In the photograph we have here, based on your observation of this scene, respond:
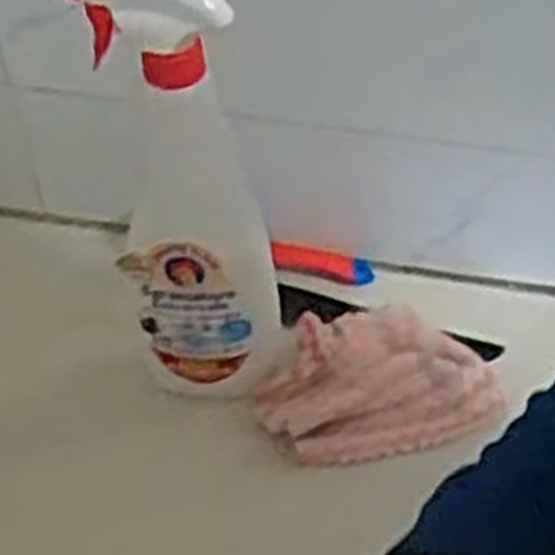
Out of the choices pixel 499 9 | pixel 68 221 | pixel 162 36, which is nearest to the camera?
pixel 162 36

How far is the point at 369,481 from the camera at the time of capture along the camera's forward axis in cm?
78.4

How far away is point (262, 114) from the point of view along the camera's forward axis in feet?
2.668

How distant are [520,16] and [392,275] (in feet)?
0.743

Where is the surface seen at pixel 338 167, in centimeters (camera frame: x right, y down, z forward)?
(4.1, -7.2, 83.9)

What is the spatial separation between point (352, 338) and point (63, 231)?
0.251 meters

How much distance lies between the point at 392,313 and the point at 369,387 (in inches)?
2.86

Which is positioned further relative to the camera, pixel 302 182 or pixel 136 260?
pixel 302 182

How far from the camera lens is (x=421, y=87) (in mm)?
790

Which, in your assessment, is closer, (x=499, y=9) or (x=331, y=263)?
(x=499, y=9)

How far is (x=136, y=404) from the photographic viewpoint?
850mm

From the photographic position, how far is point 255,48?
78.5 cm

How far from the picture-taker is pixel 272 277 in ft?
2.905

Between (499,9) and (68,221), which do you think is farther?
(68,221)

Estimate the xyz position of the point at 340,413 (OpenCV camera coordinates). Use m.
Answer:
(0.040, 0.087, 0.799)

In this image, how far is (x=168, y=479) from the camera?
0.801 meters

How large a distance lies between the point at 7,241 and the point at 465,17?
1.307 feet

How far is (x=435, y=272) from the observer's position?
0.897m

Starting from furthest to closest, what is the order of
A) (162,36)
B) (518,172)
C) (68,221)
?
(68,221), (518,172), (162,36)

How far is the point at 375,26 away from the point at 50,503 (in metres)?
0.355

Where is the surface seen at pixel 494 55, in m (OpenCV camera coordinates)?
(0.131, -0.133, 0.764)

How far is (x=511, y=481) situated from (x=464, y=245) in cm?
48.0

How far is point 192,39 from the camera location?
2.135 feet
